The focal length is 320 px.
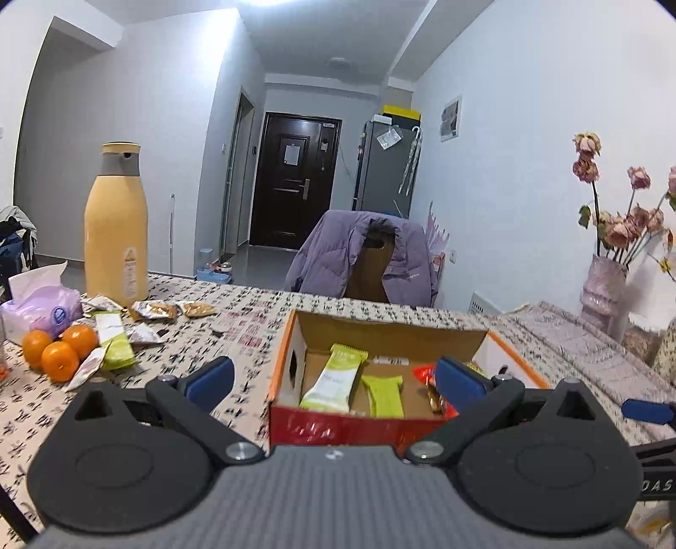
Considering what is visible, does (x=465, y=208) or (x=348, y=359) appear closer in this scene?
(x=348, y=359)

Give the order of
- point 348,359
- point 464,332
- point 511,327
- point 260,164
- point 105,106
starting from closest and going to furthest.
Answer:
1. point 348,359
2. point 464,332
3. point 511,327
4. point 105,106
5. point 260,164

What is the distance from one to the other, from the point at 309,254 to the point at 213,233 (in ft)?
7.34

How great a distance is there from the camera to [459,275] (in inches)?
73.30

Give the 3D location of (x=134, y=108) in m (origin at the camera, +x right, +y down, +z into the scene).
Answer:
(-1.869, -1.614, 2.167)

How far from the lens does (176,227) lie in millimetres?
2543

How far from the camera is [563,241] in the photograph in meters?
0.97

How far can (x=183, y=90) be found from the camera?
219.0cm

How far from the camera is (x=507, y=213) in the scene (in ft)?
4.53

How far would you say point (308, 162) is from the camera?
179.17 inches

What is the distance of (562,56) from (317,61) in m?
3.35

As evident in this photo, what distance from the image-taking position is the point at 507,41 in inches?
48.12

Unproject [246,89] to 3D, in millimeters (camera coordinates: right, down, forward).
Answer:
(-1056, -2268, 3129)

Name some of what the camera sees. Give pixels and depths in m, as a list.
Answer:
- yellow bottle (116, 237): 0.463 m

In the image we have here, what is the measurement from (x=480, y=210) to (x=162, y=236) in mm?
2561

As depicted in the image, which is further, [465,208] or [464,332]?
[465,208]

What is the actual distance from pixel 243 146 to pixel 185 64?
1646mm

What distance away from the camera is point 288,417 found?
0.25 metres
